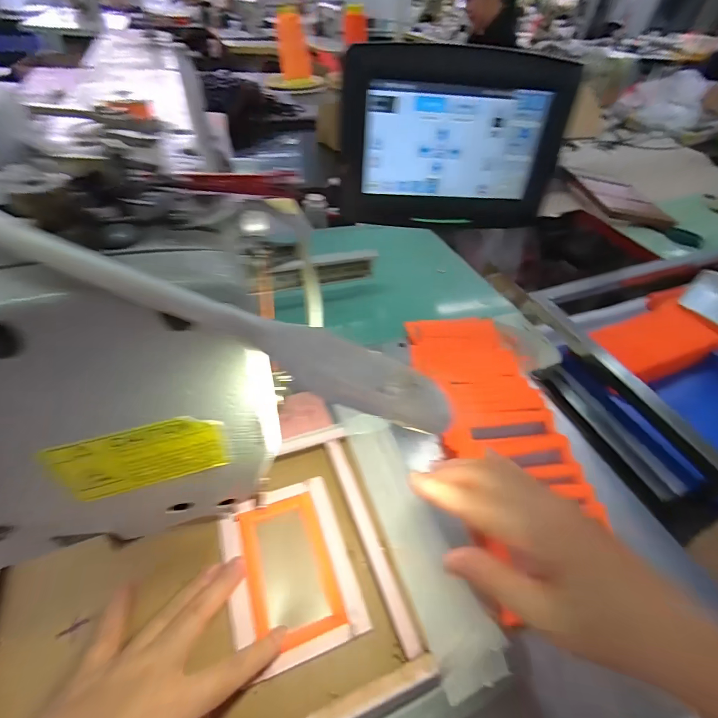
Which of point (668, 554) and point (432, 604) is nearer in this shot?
point (432, 604)

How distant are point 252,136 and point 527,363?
1.242 m

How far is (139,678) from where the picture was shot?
0.686ft

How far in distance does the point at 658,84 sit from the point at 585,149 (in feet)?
1.793

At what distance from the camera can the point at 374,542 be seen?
0.297m

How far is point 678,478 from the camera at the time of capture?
533 mm

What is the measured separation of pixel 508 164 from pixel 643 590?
1.104 ft

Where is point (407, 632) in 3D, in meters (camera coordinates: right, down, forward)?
(0.034, 0.192, 0.258)

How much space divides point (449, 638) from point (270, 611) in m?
0.133

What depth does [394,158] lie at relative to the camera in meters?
0.329

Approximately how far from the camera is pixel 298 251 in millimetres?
177

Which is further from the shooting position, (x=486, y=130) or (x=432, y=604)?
(x=486, y=130)

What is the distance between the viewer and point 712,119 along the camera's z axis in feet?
4.682

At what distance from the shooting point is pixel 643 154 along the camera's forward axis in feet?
4.454

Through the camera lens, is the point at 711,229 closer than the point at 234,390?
No

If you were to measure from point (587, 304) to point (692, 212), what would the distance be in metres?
0.509

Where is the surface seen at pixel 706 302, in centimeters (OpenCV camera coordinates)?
(74.6, -12.2, 78.9)

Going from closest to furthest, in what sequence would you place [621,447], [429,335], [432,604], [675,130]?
[432,604] < [429,335] < [621,447] < [675,130]

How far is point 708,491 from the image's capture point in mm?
492

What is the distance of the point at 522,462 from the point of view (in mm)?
369

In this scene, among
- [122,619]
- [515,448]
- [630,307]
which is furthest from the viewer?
[630,307]

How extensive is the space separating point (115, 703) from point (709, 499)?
2.210ft

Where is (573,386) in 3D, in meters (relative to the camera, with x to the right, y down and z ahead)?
(0.400, 0.052, 0.686)
